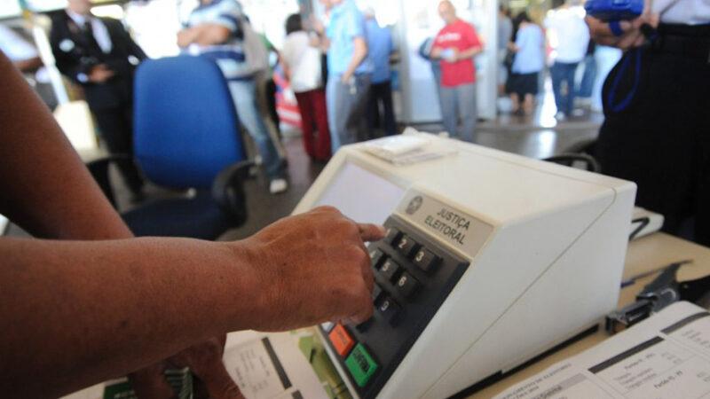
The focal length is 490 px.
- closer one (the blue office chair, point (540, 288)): point (540, 288)
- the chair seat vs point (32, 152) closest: point (32, 152)
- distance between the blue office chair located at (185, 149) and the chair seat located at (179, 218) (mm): 377
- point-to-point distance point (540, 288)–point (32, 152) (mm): 1048
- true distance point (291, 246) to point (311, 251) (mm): 33
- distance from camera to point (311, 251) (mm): 815
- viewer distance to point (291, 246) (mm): 810
